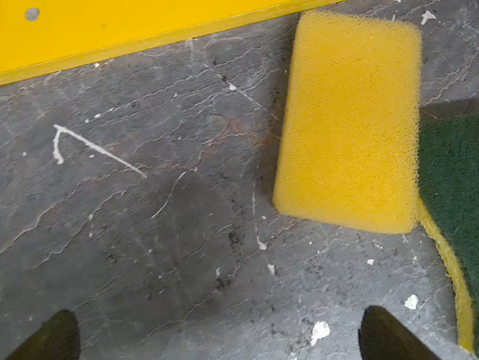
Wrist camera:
Suppose the planner flips the frame vertically. Which side, left or right, holds the yellow sponge?
Right.
A person stands in front of the camera, facing it. Which of their hands, left or right, is nearer to the yellow sponge?
Left.
